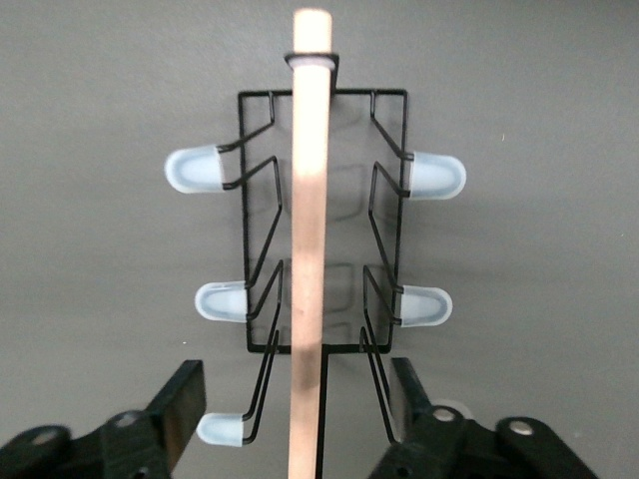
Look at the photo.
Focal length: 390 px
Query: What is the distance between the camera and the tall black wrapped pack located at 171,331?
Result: Not found
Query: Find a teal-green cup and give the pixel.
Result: Teal-green cup not visible
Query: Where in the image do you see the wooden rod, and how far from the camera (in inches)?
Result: 307,250, 6.1 inches
